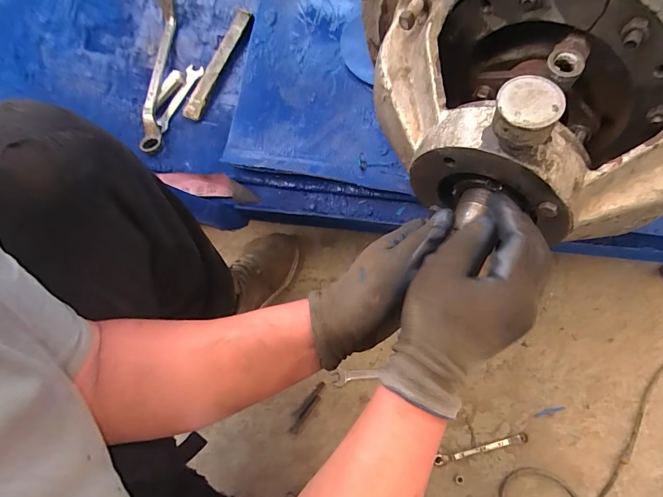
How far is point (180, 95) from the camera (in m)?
0.645
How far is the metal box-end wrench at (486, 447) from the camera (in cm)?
73.9
